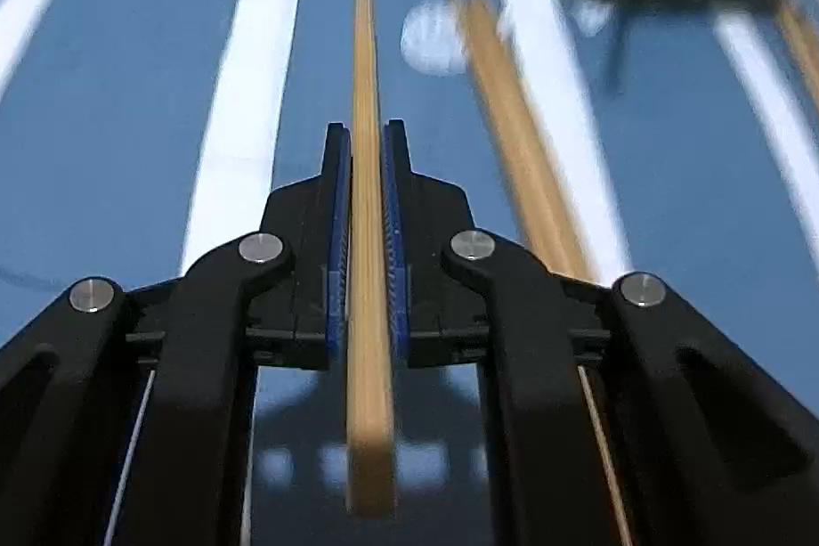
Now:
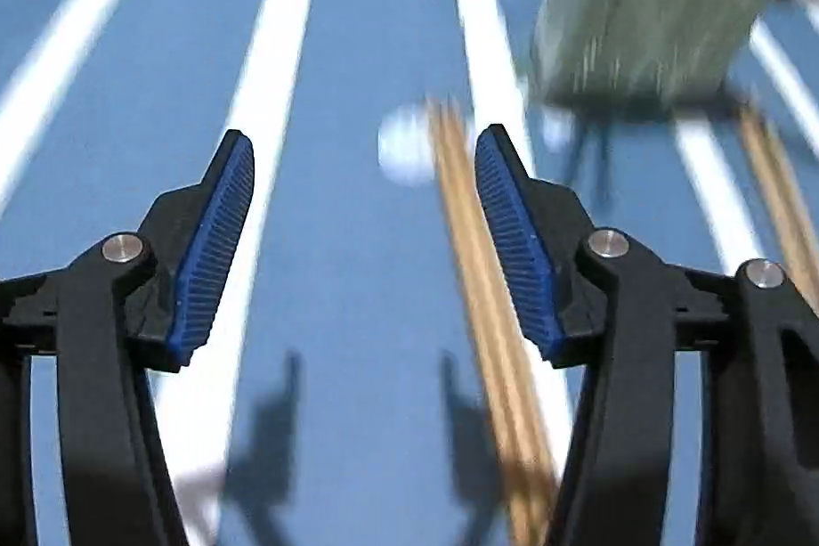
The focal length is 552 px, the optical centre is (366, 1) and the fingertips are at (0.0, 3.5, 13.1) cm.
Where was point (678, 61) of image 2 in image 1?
out of view
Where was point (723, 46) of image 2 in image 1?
out of view
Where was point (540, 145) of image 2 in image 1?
[577, 33]
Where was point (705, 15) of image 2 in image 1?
out of view
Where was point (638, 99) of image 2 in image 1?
out of view
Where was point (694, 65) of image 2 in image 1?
out of view
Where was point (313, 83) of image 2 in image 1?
out of view
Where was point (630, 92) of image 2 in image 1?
out of view
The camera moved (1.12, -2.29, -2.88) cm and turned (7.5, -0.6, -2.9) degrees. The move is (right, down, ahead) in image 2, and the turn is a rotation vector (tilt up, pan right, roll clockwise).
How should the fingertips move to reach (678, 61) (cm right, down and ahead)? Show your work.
Match in image 1: out of view, so can't triangulate
Estimated depth ≈ 28.1 cm
Right of the camera ≈ 18.1 cm
Down from the camera ≈ 3.5 cm
From the fingertips = (right, down, depth) − fingertips = (18.1, 3.5, 28.1) − (0.0, 3.5, 13.1) = (18.1, 0.0, 15.0) cm
Is that point where the fingertips would close? no
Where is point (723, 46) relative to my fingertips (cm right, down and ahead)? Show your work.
Match in image 1: out of view, so can't triangulate
Estimated depth ≈ 27.6 cm
Right of the camera ≈ 21.2 cm
Down from the camera ≈ 2.7 cm
From the fingertips = (right, down, depth) − fingertips = (21.2, 2.7, 27.6) − (0.0, 3.5, 13.1) = (21.2, -0.8, 14.5) cm
Is that point where the fingertips would close? no
